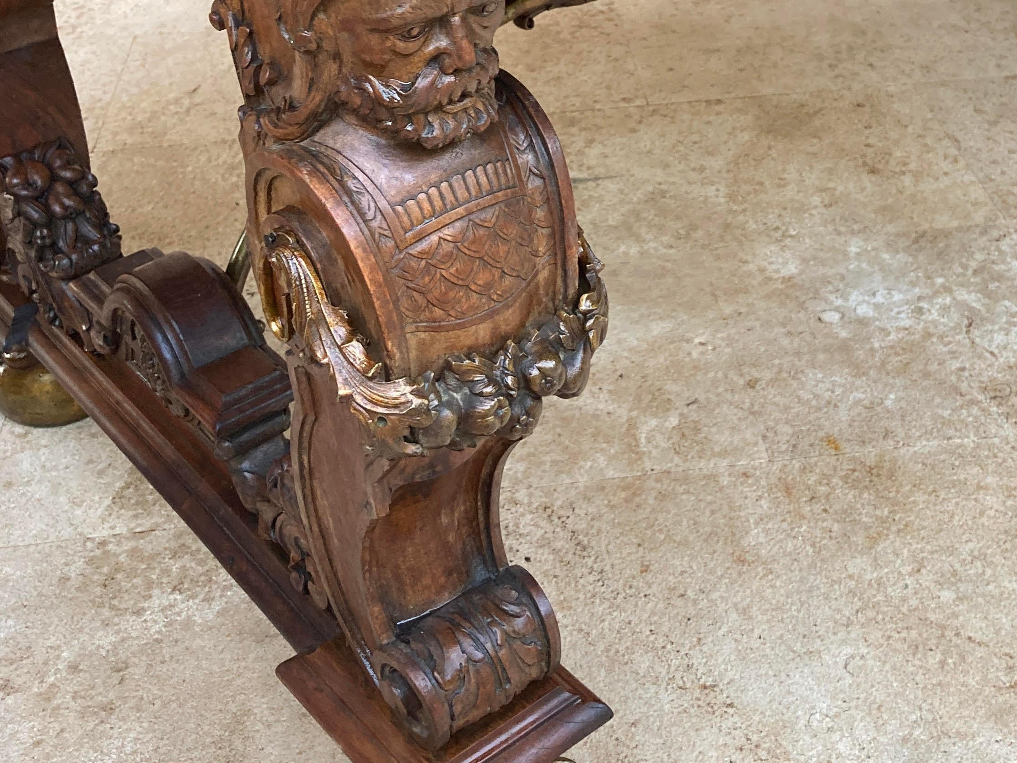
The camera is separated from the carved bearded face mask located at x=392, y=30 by 1.053 meters.
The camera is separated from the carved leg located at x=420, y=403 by 1.101 meters.
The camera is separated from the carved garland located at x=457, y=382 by 1.118 meters.
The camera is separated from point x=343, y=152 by 1.087 meters.
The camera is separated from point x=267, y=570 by 1.393 meters.
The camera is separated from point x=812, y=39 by 2.449 meters.
